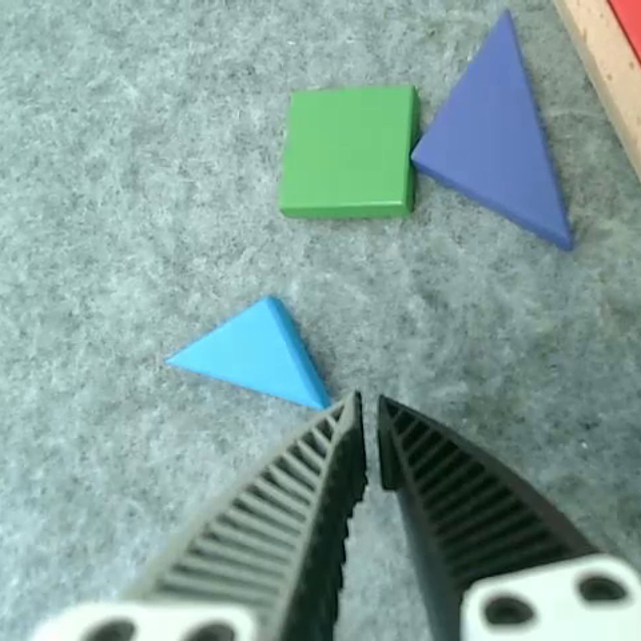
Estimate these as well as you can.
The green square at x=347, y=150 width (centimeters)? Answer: roughly 3.7 centimeters
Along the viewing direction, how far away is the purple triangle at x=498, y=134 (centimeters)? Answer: roughly 16.5 centimeters
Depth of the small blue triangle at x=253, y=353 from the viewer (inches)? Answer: roughly 6.5 inches
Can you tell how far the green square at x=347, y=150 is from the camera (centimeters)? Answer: roughly 17.1 centimeters
